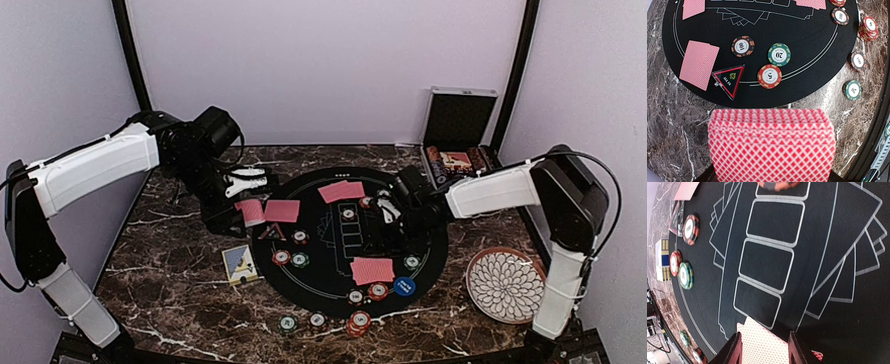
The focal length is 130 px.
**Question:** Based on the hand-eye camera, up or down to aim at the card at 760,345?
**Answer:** down

